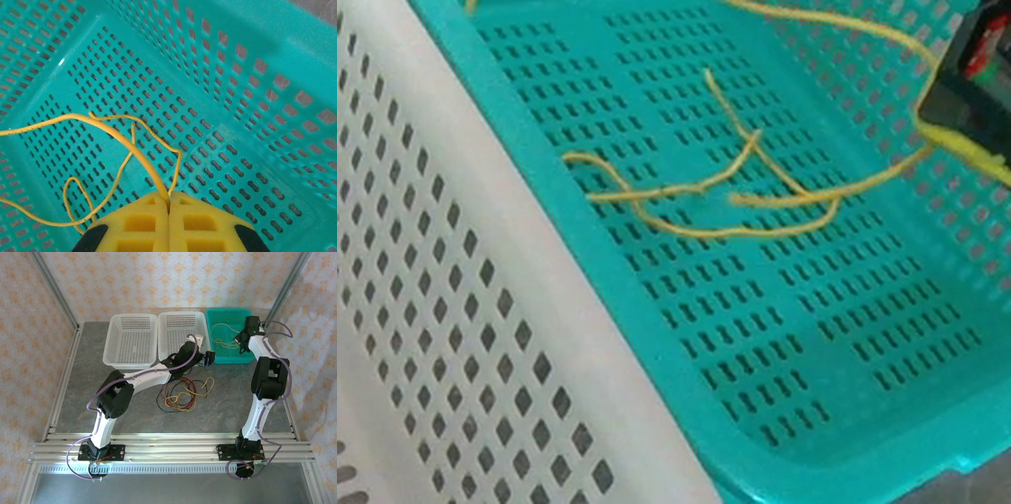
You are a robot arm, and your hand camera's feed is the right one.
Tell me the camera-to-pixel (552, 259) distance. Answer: 20.6 centimetres.
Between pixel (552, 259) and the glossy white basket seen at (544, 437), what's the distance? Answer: 4.4 centimetres.
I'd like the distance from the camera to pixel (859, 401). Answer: 33.6 centimetres.
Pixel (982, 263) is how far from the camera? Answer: 39.0 centimetres.
